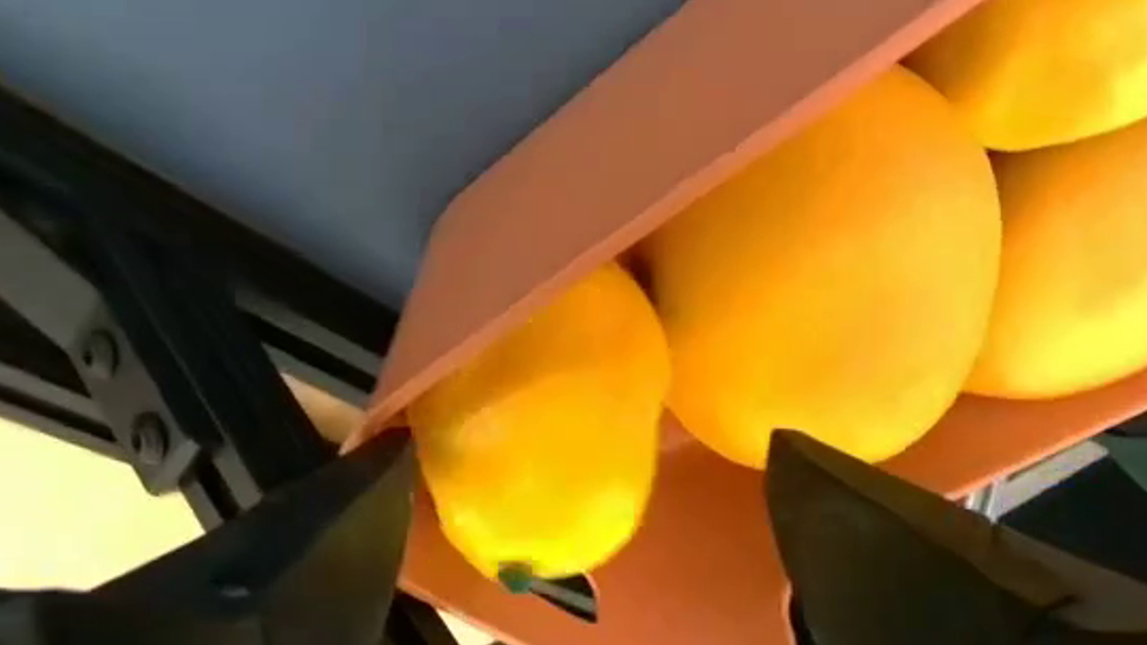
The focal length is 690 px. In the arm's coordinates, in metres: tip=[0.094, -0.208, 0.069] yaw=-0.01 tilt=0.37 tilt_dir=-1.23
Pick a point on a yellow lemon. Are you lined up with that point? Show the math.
Yellow lemon: at (535, 442)
Where the gripper would land: (567, 458)
Gap right in the image: about -0.005 m
Gap up in the image: about 0.003 m
Image right, in the arm's axes = (cos(yaw), sin(yaw)) = (cos(-0.01), sin(-0.01)) = (1.000, -0.010)
Image up, in the arm's axes = (-sin(yaw), cos(yaw)) = (0.010, 1.000)
Move = gap right * image right + gap up * image up = -0.005 * (1.000, -0.010) + 0.003 * (0.010, 1.000) = (-0.005, 0.003) m
Goal = tip + move = (0.094, -0.208) + (-0.005, 0.003) = (0.089, -0.205) m
Distance to move = sqrt((-0.005)^2 + 0.003^2) = 0.006 m
Lined up (within 0.02 m)? 0.006 < 0.02, so yes
